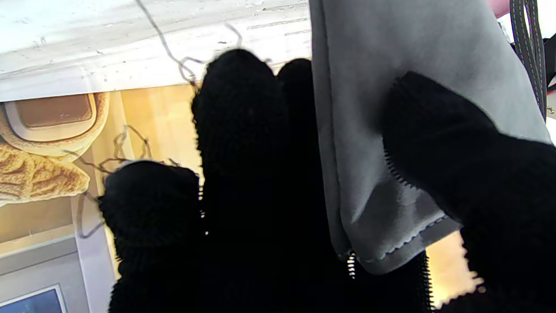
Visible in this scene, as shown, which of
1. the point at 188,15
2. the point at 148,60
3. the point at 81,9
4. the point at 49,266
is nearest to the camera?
the point at 81,9

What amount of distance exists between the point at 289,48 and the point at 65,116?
1.132 ft

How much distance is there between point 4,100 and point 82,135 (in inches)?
3.73

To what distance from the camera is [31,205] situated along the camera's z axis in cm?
42.9

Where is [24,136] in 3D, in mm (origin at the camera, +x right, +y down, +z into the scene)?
(-349, -27, 448)

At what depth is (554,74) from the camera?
329 millimetres

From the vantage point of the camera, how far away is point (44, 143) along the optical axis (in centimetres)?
45.5

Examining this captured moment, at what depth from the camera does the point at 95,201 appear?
0.458 metres

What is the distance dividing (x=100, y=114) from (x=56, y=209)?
0.494 ft

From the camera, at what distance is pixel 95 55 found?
33.8 cm

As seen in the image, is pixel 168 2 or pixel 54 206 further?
pixel 54 206

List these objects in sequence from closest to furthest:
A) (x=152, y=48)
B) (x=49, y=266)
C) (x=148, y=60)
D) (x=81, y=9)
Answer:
(x=81, y=9), (x=152, y=48), (x=148, y=60), (x=49, y=266)

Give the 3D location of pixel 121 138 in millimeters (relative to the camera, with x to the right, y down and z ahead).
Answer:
(-241, -28, 494)

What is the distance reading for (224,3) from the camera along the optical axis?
26.7cm

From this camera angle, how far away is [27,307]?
1.342 ft

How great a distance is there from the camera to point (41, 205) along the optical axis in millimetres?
433

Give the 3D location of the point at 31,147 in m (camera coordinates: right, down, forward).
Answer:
(-0.339, -0.012, 0.449)

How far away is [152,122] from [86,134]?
3.62 inches

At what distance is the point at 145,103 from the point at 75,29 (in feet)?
0.846

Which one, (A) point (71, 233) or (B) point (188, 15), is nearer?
(B) point (188, 15)

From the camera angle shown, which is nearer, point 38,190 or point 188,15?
point 188,15

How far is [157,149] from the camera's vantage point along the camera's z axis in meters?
0.510

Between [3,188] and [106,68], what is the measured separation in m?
0.213
